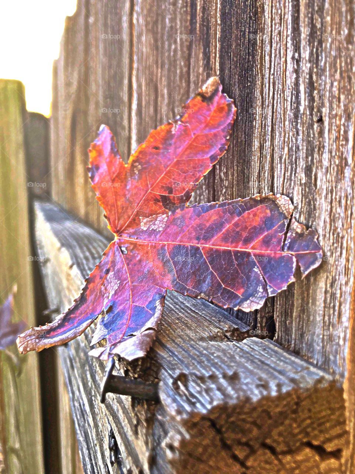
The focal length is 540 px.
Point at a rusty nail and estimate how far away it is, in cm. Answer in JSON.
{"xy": [126, 386], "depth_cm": 14.9}
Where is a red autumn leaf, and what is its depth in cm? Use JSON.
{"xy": [178, 234], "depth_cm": 19.2}
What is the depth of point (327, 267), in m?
0.163
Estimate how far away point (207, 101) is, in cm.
19.2
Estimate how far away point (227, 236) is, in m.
0.183
